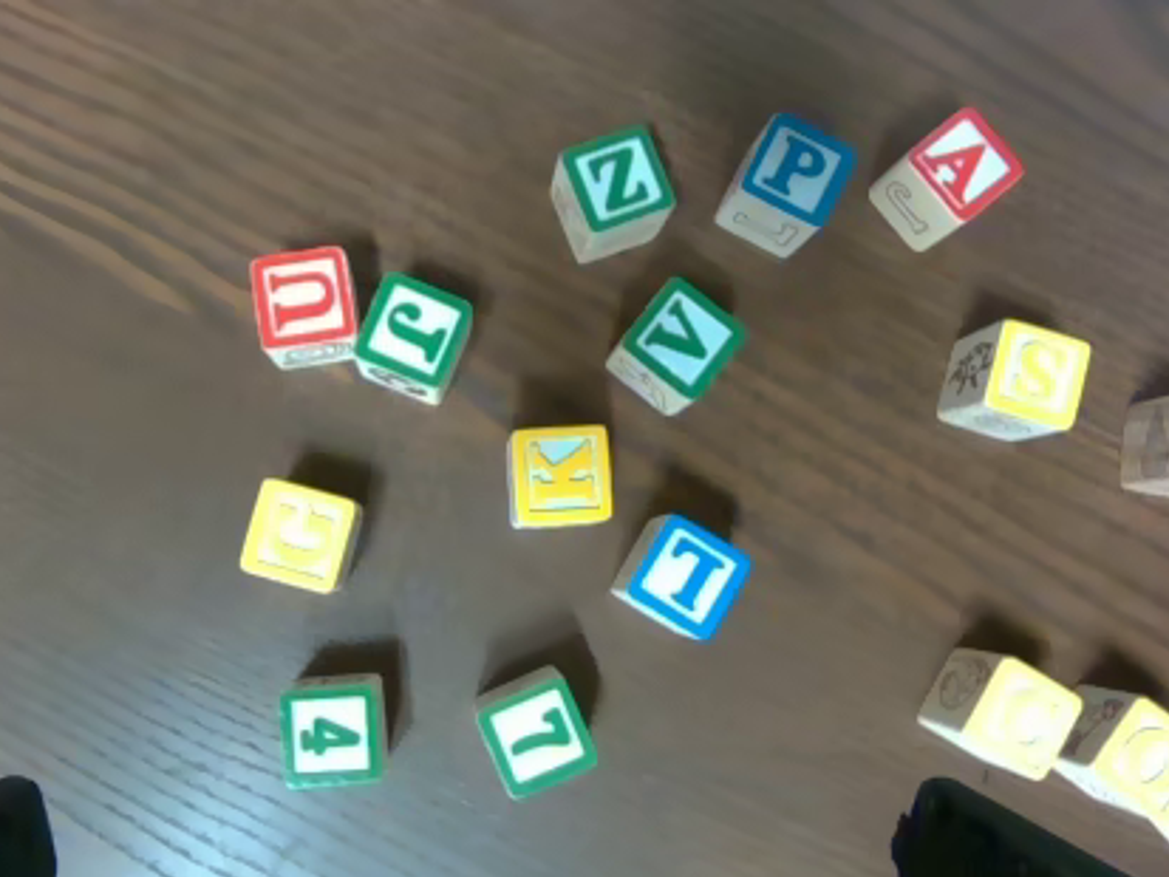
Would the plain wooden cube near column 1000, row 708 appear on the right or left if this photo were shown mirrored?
Left
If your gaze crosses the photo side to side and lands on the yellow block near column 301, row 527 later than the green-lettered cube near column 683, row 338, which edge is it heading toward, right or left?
Left
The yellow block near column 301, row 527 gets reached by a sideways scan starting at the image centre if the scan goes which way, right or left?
Left
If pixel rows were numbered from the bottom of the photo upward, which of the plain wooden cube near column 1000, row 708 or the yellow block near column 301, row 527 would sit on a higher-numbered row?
The yellow block
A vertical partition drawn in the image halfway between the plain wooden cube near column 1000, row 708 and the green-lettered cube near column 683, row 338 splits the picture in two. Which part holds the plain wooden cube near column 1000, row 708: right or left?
Right
